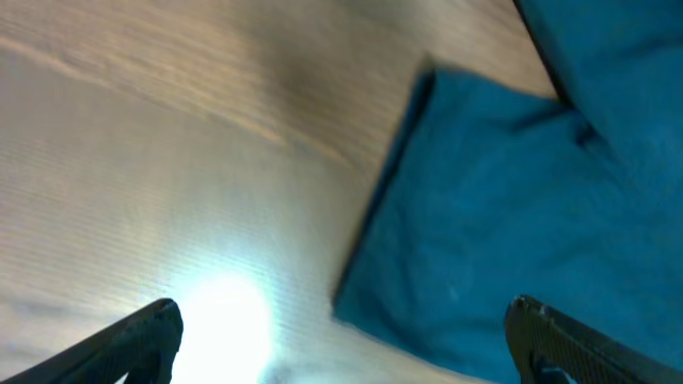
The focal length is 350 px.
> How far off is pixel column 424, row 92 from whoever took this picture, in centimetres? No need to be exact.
35 cm
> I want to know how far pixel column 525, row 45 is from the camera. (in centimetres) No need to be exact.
37 cm
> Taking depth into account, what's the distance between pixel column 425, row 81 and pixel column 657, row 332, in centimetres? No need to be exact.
39 cm
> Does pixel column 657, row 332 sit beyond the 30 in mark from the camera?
No
